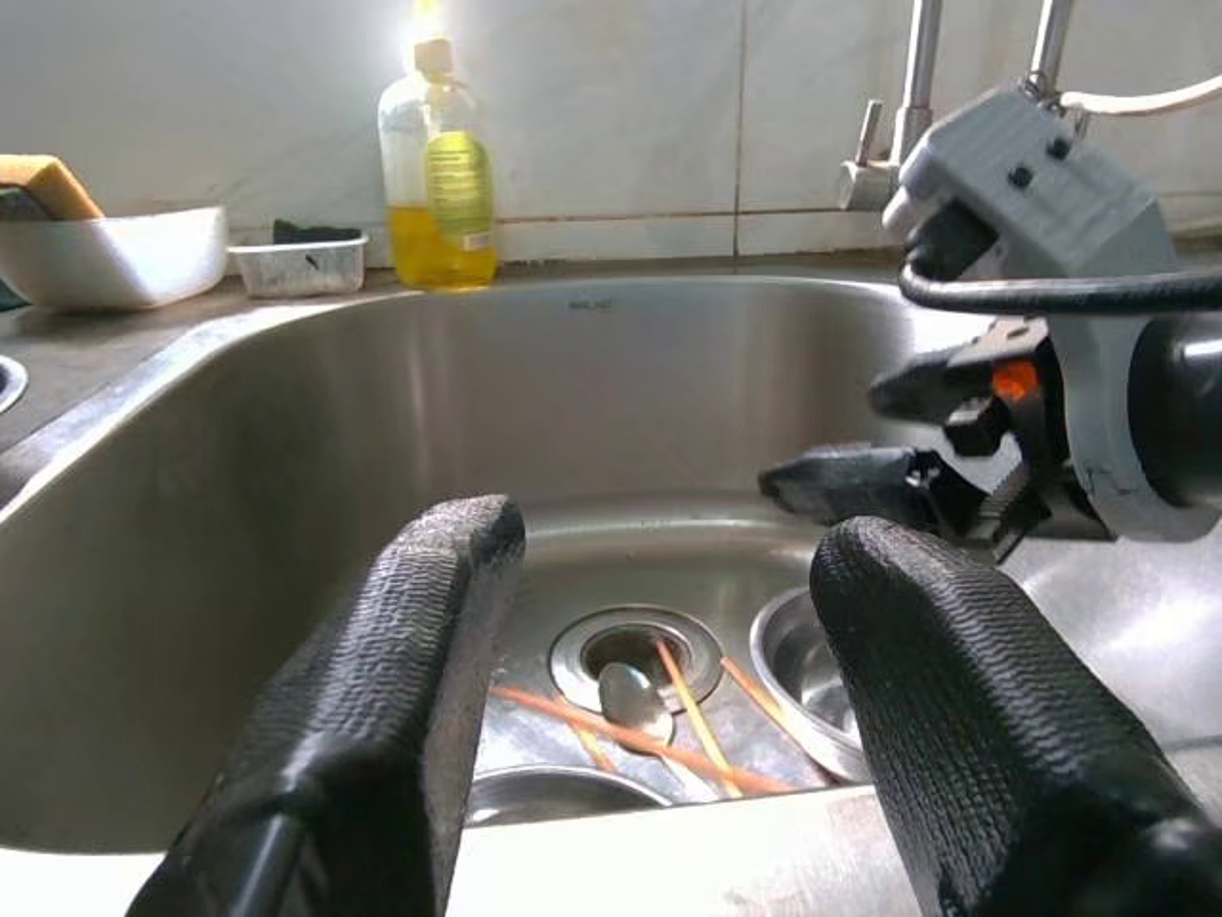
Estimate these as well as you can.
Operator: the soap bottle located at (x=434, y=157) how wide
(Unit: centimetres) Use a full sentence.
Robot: The physical width of the soap bottle located at (x=434, y=157) comes out to 6.7cm.
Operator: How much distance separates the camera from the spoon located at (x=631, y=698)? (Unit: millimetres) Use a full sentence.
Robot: The camera sees the spoon located at (x=631, y=698) at a depth of 445mm.
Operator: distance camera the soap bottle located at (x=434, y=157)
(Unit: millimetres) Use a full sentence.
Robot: The camera sees the soap bottle located at (x=434, y=157) at a depth of 493mm.
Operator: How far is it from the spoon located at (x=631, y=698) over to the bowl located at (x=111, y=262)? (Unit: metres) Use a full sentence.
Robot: Between the spoon located at (x=631, y=698) and the bowl located at (x=111, y=262), the distance is 0.392m.
